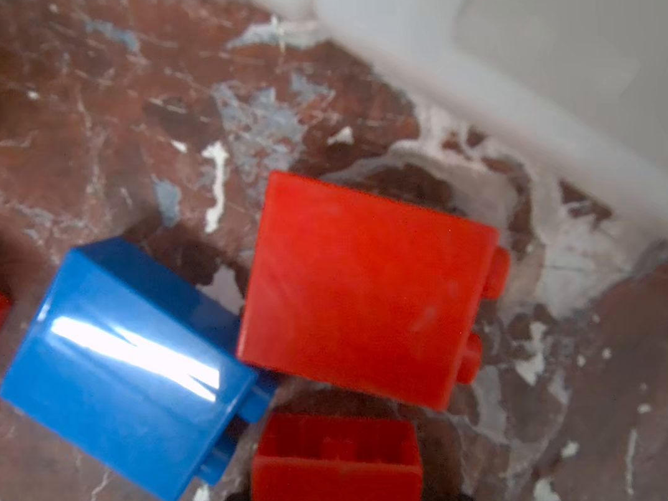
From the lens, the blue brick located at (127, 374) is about 0.076 metres away.
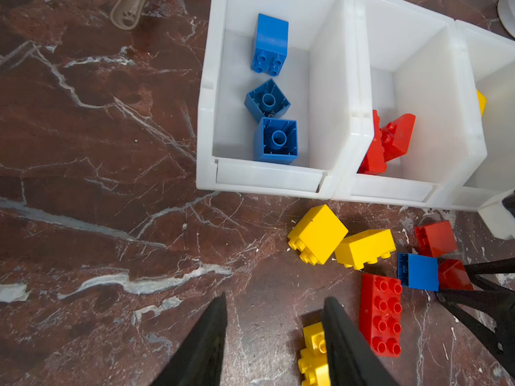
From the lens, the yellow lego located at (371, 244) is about 0.218 metres away.
